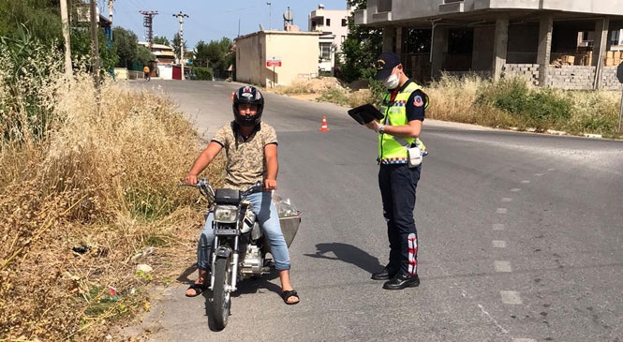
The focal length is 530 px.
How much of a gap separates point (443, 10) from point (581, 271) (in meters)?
25.8

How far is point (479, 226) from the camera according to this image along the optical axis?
6.27 m

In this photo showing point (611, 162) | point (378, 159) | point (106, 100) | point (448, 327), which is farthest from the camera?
point (611, 162)

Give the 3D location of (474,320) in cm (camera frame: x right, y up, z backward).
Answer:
(119, -110, -385)

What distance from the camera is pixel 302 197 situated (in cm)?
798

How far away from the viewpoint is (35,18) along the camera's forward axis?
19.2 m

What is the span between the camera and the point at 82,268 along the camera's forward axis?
4414 millimetres

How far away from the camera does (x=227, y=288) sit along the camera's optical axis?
3721 mm

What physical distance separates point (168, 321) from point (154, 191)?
252 cm

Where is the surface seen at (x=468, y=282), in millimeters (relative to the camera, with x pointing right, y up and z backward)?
(1362, -965, -4562)

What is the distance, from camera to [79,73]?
8.15 m

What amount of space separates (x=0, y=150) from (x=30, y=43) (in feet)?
9.01

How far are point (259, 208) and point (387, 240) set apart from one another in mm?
2192

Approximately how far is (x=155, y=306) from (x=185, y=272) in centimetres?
75

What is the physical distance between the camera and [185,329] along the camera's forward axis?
3.74 m

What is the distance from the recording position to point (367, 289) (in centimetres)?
446

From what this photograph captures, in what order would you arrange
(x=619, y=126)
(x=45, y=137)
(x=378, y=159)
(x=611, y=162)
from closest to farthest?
1. (x=378, y=159)
2. (x=45, y=137)
3. (x=611, y=162)
4. (x=619, y=126)

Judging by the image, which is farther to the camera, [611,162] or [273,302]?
[611,162]

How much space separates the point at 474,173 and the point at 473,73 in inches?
789

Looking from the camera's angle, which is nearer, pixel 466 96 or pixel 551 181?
pixel 551 181

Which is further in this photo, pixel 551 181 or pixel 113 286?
pixel 551 181

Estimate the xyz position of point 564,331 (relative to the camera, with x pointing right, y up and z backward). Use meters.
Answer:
(1.76, -1.12, -3.67)

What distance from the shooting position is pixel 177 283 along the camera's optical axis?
4559 millimetres
